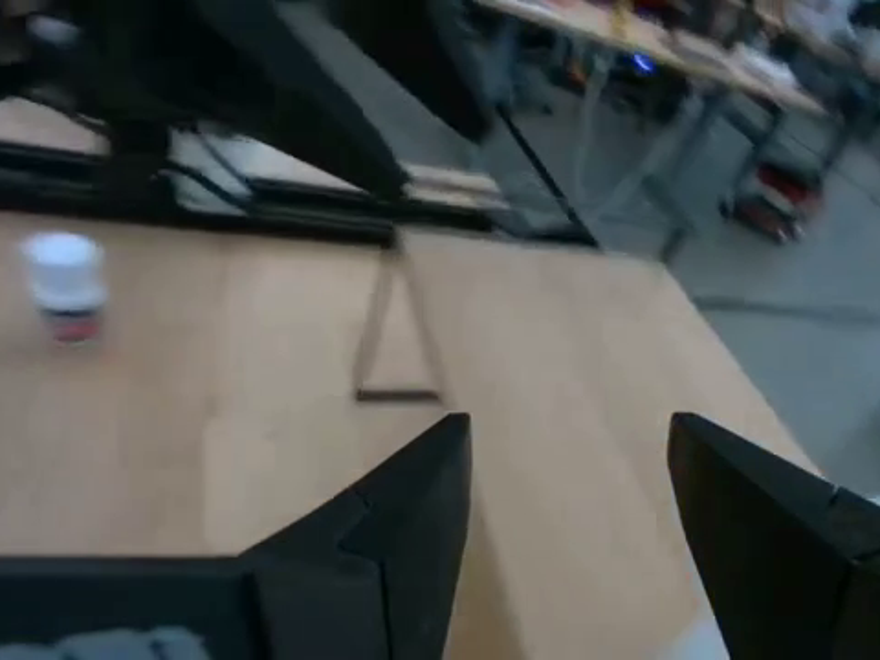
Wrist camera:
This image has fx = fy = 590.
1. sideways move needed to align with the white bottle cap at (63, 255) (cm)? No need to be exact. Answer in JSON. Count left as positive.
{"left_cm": 28}
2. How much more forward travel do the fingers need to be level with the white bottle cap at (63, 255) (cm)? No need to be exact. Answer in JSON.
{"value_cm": 25}
